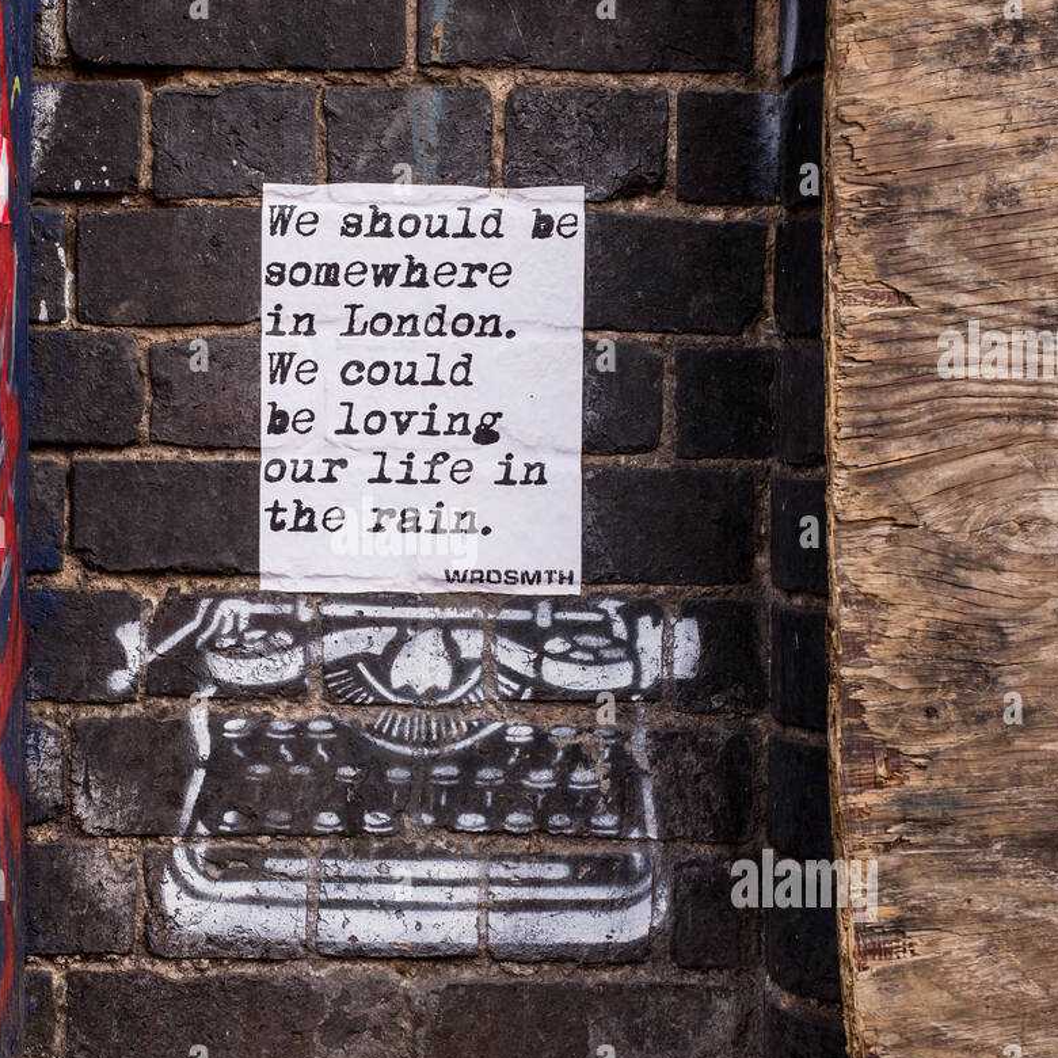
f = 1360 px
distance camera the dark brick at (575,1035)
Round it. 91 cm.
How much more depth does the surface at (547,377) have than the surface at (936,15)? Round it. About 15 cm.
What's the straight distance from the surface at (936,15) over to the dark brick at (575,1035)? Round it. My estimate is 66 cm.
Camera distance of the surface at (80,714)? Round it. Approximately 92 cm.
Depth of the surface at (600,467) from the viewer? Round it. I'd estimate 91 cm.
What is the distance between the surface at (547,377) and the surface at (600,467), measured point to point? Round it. ~7 cm
